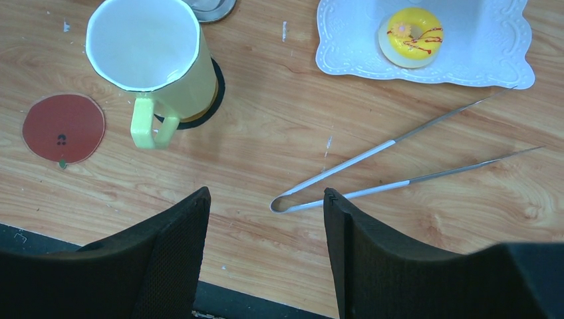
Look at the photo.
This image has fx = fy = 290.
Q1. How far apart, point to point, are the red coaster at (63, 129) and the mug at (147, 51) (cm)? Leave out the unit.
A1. 14.1

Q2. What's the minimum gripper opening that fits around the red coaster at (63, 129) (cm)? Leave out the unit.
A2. 8.8

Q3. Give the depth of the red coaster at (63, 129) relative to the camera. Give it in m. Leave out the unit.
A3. 0.310

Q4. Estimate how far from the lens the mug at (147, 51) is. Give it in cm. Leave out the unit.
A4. 26.4

